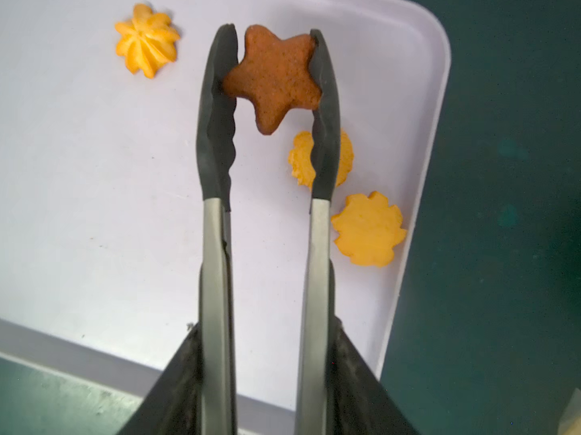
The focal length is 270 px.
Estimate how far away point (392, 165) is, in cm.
18.3
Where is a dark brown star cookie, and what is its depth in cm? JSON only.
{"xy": [274, 74], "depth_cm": 11.1}
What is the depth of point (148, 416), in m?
0.06
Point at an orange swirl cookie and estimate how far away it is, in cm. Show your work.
Pixel: (148, 39)
Endpoints: (124, 57), (171, 20)
Size in pixels = sqrt((171 - 124)**2 + (57 - 20)**2) = 60 px
Actual size ~ 4.0 cm
Distance = focal length * actual size / size in pixels = 270 * 4.0 / 60 = 18.0 cm
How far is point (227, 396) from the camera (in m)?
0.07
